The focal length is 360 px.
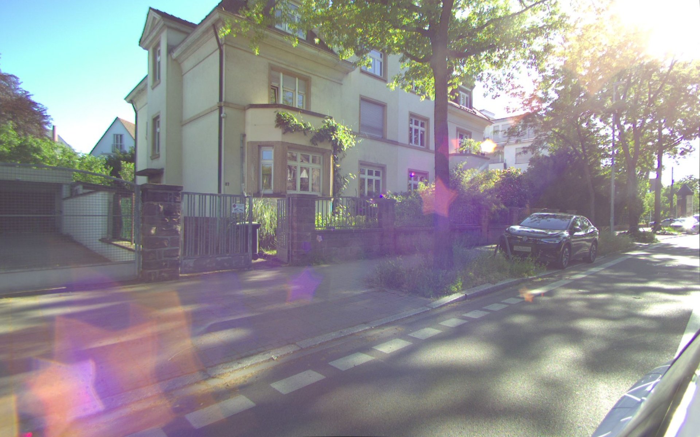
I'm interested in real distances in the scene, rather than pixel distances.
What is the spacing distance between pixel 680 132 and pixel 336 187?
3315 cm

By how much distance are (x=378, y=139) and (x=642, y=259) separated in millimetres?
11832

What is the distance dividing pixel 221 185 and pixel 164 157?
182 inches

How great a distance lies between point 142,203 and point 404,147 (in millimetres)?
15480

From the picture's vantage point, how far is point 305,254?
370 inches

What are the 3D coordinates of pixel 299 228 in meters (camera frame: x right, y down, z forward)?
(-1.17, 0.35, 9.28)

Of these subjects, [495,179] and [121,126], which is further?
[121,126]

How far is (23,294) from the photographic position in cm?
569

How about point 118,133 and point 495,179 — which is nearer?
point 495,179

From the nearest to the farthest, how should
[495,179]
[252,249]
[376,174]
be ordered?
[252,249]
[376,174]
[495,179]

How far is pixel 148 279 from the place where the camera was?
689 cm

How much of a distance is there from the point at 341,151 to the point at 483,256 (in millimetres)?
9595

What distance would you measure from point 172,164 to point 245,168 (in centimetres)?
525

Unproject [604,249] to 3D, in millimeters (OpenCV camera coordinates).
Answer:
(10433, 1352, 14575)

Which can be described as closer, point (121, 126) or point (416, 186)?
point (416, 186)

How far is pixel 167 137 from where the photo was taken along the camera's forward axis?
15.8 metres

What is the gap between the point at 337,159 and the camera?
54.5 feet

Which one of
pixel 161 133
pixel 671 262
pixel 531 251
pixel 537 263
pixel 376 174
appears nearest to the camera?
pixel 531 251

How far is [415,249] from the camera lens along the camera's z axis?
12501 millimetres

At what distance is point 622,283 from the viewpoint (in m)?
8.17

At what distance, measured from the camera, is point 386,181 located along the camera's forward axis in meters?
19.2

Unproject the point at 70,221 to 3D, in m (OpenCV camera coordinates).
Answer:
(-11.80, 0.29, 15.56)

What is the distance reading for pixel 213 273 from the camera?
7.76 metres
